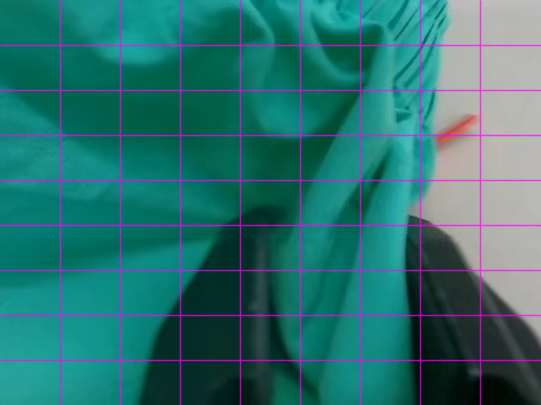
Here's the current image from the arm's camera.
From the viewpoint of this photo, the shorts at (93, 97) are eight centimetres away.
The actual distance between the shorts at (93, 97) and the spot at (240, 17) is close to three centimetres.
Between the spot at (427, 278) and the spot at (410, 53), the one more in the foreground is the spot at (427, 278).
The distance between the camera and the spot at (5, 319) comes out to nine centimetres.
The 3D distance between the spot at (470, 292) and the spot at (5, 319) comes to eight centimetres.
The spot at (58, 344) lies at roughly nine centimetres from the camera.
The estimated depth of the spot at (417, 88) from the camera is nine centimetres.
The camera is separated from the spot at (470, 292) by six centimetres.
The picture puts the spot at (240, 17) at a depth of eight centimetres.
